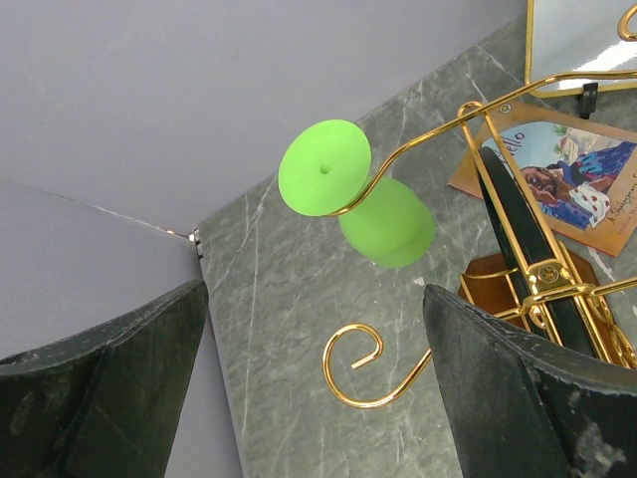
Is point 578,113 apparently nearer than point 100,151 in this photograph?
Yes

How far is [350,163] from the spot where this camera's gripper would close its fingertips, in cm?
14.8

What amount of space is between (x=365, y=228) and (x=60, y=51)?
349mm

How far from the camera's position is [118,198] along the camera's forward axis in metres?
0.585

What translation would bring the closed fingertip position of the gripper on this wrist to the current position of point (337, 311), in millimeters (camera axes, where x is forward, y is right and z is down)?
(382, 27, 76)

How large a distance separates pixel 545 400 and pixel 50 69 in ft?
1.624

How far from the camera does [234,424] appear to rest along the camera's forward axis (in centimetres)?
56.6

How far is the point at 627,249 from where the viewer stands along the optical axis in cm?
39.6

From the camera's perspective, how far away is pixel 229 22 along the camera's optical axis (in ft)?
1.360

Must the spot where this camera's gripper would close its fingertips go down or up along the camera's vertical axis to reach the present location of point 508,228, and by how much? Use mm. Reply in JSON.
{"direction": "up", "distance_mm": 25}

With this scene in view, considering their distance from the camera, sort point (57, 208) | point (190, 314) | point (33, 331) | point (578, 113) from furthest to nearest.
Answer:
point (57, 208), point (578, 113), point (33, 331), point (190, 314)

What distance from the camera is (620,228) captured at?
399 mm

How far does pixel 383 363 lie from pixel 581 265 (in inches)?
9.64

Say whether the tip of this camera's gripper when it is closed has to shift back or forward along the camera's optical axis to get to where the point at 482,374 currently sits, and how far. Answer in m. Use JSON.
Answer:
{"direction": "back", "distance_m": 0.054}

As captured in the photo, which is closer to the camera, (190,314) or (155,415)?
(155,415)

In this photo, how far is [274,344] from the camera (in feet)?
1.856

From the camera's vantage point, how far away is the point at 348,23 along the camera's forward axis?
0.460 meters

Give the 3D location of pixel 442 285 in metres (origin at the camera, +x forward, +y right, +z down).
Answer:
(0.475, 0.152, 0.053)

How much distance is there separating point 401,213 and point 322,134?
0.338ft

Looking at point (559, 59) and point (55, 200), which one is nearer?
point (559, 59)

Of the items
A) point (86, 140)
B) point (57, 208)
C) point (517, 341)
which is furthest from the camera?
point (57, 208)

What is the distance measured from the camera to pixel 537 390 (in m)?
0.071

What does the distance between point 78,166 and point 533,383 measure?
57.6 cm

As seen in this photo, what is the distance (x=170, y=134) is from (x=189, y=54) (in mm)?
122

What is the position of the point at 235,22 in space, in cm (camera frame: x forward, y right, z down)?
(41.7, -8.8, -23.6)

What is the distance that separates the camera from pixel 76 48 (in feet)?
1.263

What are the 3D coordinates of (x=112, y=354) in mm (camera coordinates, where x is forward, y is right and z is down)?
(83, -44, 24)
